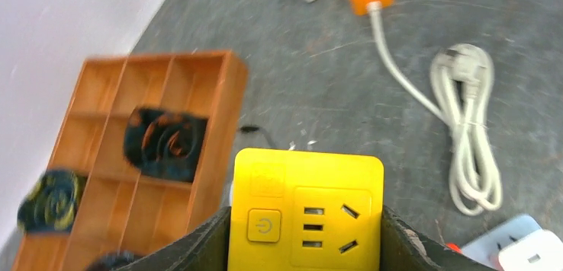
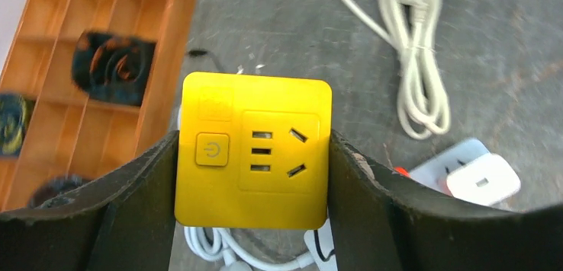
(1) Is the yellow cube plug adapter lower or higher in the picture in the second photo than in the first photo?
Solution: higher
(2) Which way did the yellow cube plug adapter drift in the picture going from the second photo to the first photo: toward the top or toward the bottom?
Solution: toward the bottom
